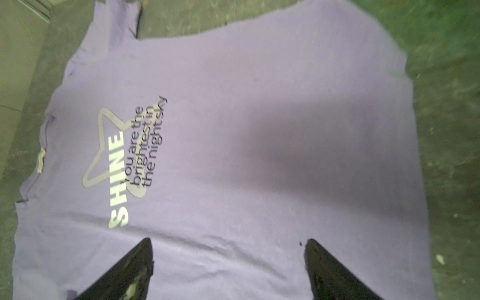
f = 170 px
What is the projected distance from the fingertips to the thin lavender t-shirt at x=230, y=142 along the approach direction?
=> around 13.9 cm
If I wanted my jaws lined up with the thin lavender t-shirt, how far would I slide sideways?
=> 0.3 cm right
